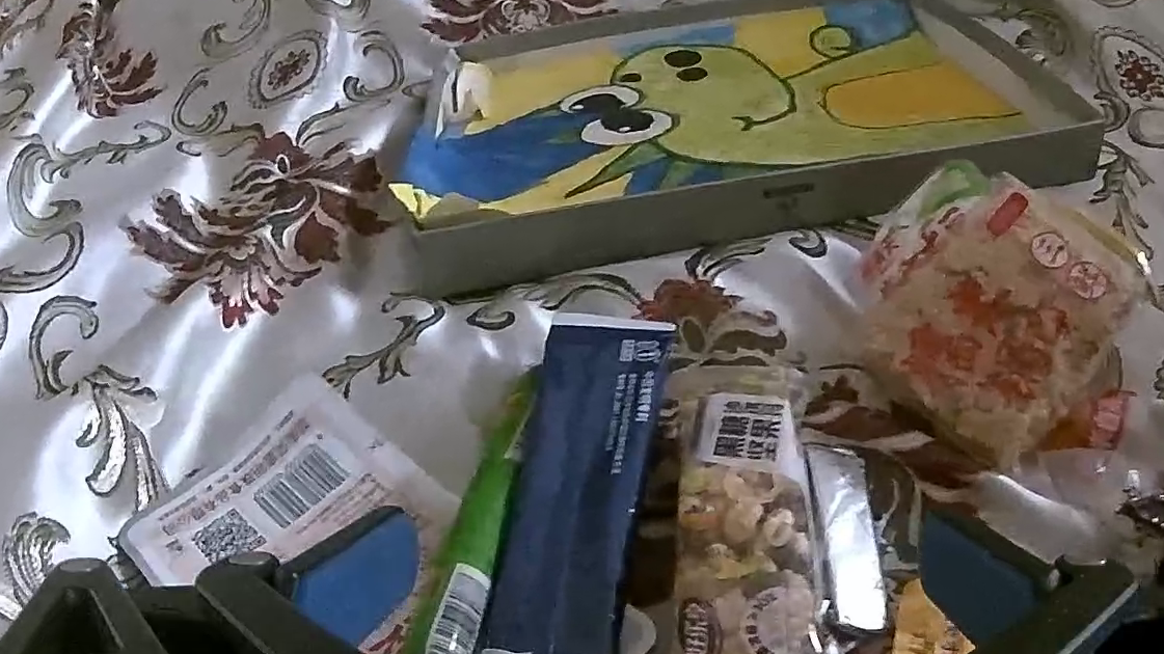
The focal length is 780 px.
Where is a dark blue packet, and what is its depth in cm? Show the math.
Location: (574, 482)
Edges: (508, 516), (630, 534)
Span in the image = sqrt((630 - 508)^2 + (534 - 516)^2) = 123 px
Actual span: about 3.5 cm
Distance = focal length * actual span / span in the image = 780 * 3.5 / 123 = 22.2 cm
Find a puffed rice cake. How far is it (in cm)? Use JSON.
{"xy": [990, 328], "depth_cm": 25.8}
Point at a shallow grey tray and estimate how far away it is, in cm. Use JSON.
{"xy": [762, 224], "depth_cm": 34.4}
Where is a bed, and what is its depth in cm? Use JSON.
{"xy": [138, 192], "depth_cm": 34.2}
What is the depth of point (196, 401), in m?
0.251
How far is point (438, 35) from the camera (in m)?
0.527
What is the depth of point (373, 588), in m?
0.121
